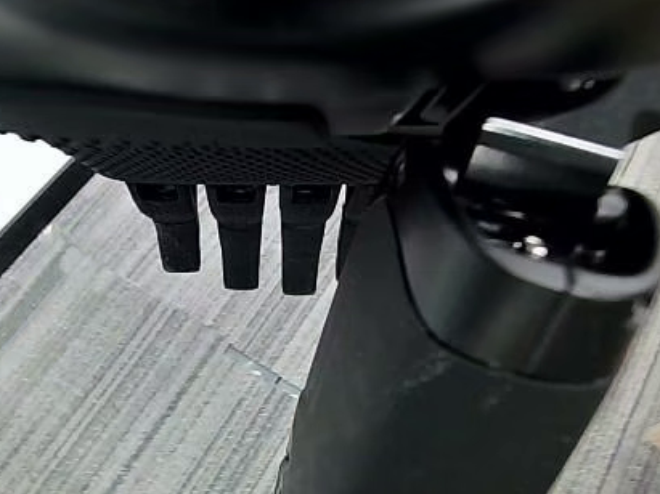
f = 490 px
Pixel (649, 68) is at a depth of 2.5 in.
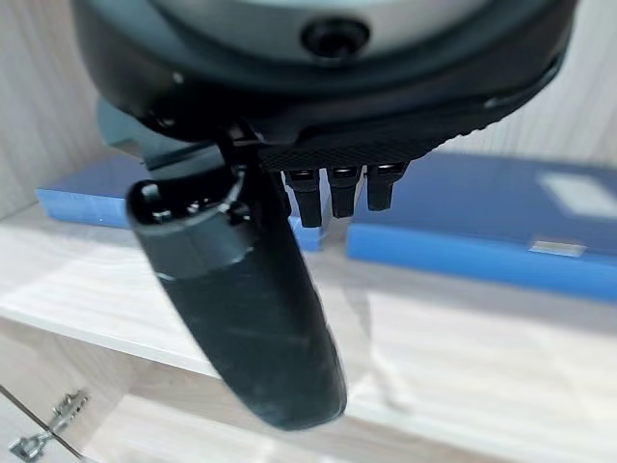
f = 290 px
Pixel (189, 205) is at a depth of 2.5 in.
